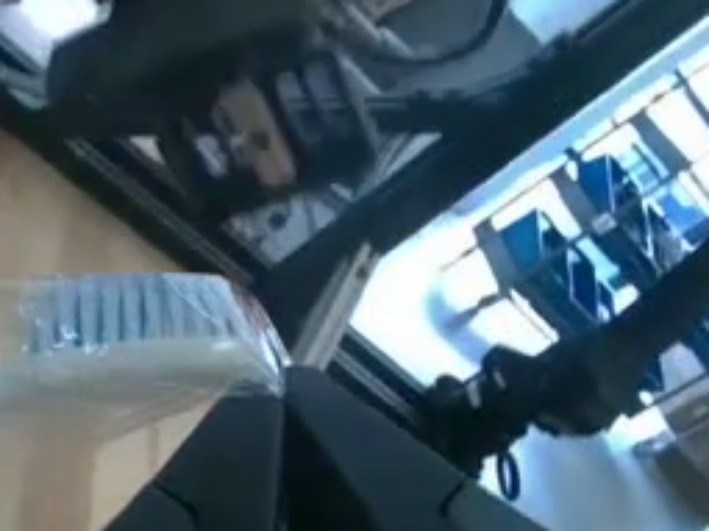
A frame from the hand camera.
Input: camera to point (351, 499) distance pls
In cm, please. Return JSON.
Output: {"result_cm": 7.5}
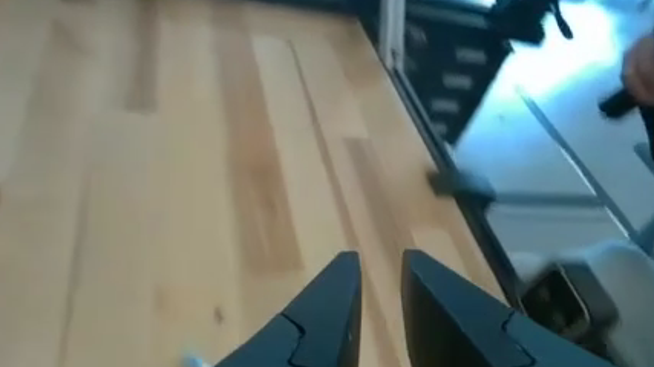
Input: camera to point (458, 341) distance pls
In cm, please. Return JSON.
Output: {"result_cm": 7.0}
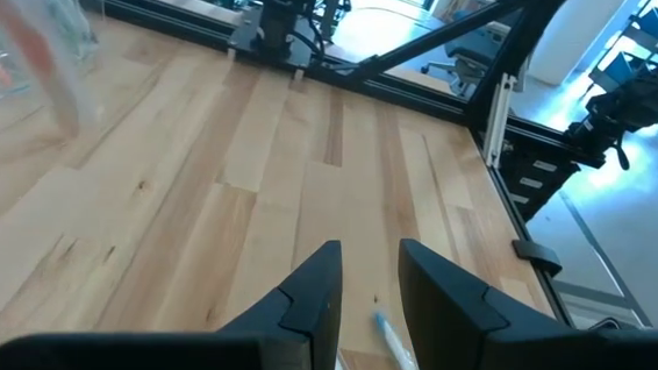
Input: camera to point (226, 247) distance pls
In cm, please. Return JSON.
Output: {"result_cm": 32.1}
